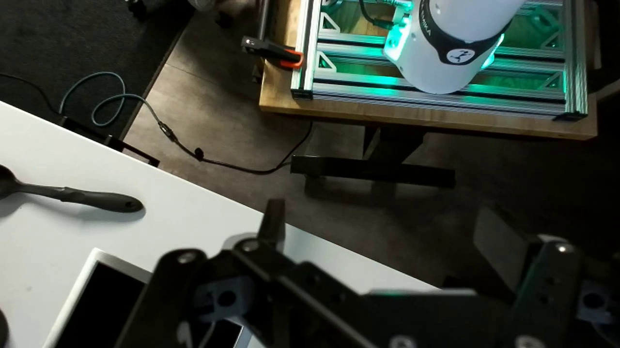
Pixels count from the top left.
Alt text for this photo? A robot gripper over the edge of a white table, with a green-lit robot base on a wooden workbench beyond.
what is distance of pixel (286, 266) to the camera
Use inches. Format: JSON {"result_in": 4}
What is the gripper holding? Nothing
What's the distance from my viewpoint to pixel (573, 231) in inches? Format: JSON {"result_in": 55}
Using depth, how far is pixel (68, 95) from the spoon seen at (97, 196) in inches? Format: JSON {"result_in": 50}
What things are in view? A white table, a dark utensil, a white-framed object with a dark middle, a gripper, cables, an orange and black clamp, and a white robot base on a metal frame over a wooden top.
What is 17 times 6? 102
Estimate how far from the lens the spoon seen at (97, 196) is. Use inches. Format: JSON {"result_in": 22}
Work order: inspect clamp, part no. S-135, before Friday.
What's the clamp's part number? S-135
